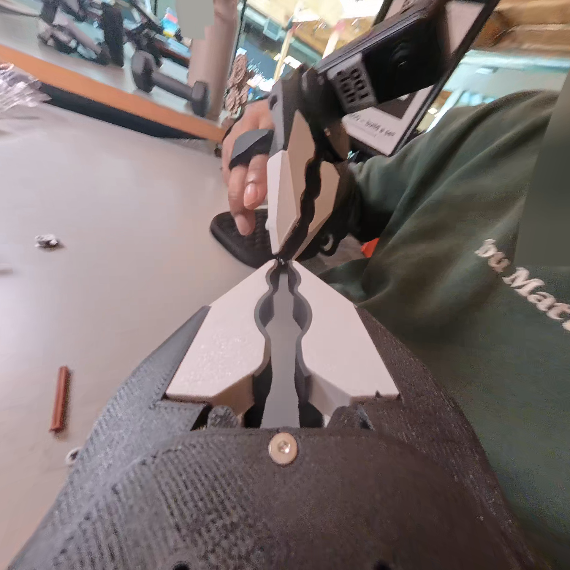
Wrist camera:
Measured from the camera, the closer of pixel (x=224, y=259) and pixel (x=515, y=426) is pixel (x=515, y=426).
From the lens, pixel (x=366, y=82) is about 7 inches away.
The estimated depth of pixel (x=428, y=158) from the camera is 12 inches.
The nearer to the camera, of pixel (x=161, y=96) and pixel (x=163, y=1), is pixel (x=161, y=96).
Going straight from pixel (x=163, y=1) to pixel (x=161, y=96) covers 185 inches.
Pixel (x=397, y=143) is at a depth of 23 inches.
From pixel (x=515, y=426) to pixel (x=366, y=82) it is 10 inches.
